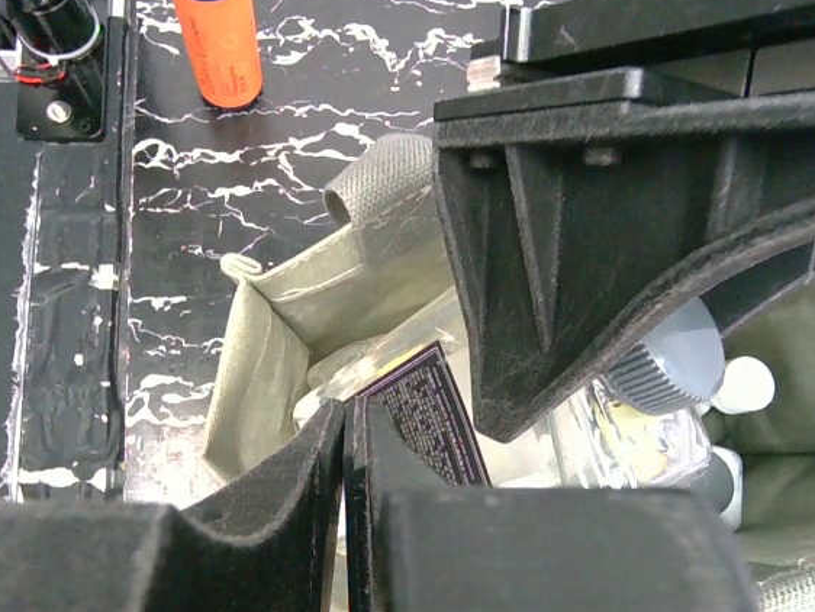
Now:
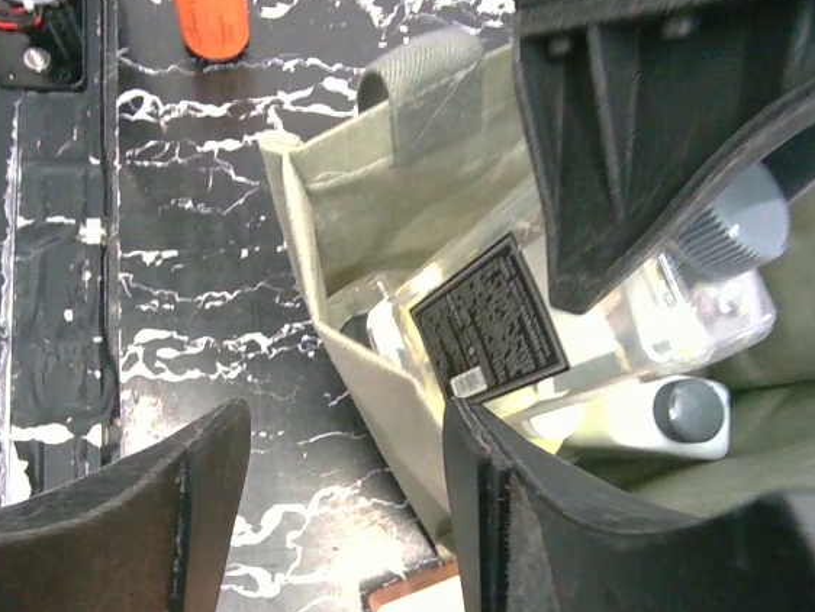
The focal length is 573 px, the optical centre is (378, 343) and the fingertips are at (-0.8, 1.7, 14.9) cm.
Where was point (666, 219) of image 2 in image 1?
[591, 355]
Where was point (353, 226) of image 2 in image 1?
[334, 310]
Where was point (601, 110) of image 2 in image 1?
[522, 233]
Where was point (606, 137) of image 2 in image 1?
[529, 260]
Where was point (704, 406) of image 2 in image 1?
[709, 479]
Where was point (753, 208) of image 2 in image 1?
[695, 331]
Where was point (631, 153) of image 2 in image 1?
[556, 279]
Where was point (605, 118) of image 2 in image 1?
[527, 241]
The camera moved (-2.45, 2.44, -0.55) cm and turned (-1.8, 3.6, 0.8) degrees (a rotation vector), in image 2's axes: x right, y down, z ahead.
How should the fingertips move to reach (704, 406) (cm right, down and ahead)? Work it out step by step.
In image 1: (709, 479)
Lens distortion: small
Without the rotation = (709, 479) rotated by (1.8, -3.6, -0.8) degrees = (662, 452)
Shift in y = 452 − 406 = 46 px
Pixels from centre = 452 − 343 = 109 px
Depth = (focal length × move down − pixels from centre × move ahead) ÷ shift = (573 × 2.44 − 109 × (-0.55)) ÷ 46 = (1398.12 − (-59.95)) ÷ 46 = 1458.07 ÷ 46 = 31.7 cm
Right of the camera ≈ 18.3 cm
Down from the camera ≈ 3.6 cm
From the fingertips = (right, down, depth) − fingertips = (18.3, 3.6, 31.7) − (-0.8, 1.7, 14.9) = (19.1, 1.9, 16.8) cm
Would closing now pinch that exact spot? no
